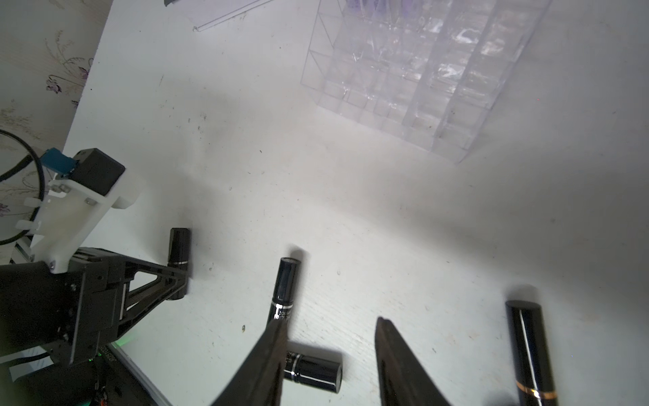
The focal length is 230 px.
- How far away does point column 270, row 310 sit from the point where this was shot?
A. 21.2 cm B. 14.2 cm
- A
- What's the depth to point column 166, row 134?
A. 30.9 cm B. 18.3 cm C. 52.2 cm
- A
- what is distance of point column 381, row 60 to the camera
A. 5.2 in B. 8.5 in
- B
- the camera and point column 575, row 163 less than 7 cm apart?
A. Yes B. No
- B
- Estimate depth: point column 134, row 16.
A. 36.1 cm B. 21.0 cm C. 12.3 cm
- A
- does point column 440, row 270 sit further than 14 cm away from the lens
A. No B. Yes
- B
